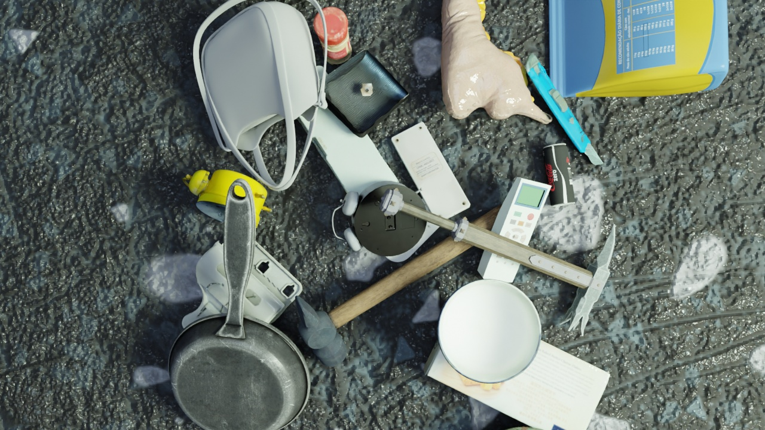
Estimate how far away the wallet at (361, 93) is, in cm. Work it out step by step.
Edges: (337, 68), (385, 118)
Physical size across the view ≈ 9.3 cm
Size in pixels = sqrt((385 - 337)^2 + (118 - 68)^2) = 69 px
Focal length ≈ 550 px
Distance = focal length * physical size / size in pixels = 550 * 9.3 / 69 = 74.1 cm
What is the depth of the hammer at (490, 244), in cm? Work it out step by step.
Edges: (380, 209), (613, 249)
Physical size across the view ≈ 29.2 cm
Size in pixels = sqrt((613 - 380)^2 + (249 - 209)^2) = 236 px
Distance = focal length * physical size / size in pixels = 550 * 29.2 / 236 = 68.1 cm
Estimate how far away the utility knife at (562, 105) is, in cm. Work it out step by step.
Edges: (527, 58), (597, 165)
Physical size across the view ≈ 17.0 cm
Size in pixels = sqrt((597 - 527)^2 + (165 - 58)^2) = 128 px
Distance = focal length * physical size / size in pixels = 550 * 17.0 / 128 = 73.0 cm
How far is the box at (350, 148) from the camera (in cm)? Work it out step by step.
Edges: (318, 109), (372, 190)
Physical size across the view ≈ 13.1 cm
Size in pixels = sqrt((372 - 318)^2 + (190 - 109)^2) = 97 px
Distance = focal length * physical size / size in pixels = 550 * 13.1 / 97 = 74.3 cm
